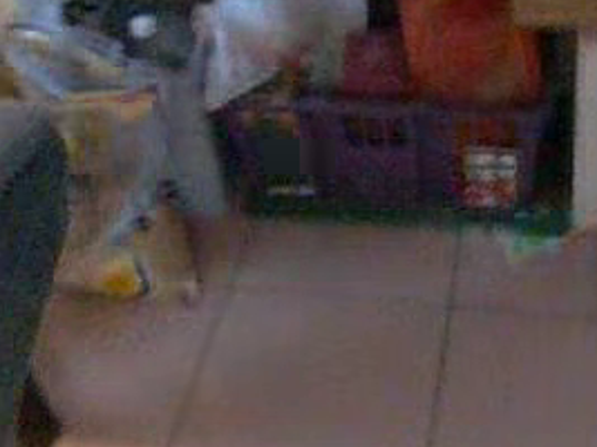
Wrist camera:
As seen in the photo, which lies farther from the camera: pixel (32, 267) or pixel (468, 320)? pixel (468, 320)
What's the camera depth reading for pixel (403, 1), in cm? about 104.8 cm
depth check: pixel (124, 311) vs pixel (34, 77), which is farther pixel (124, 311)
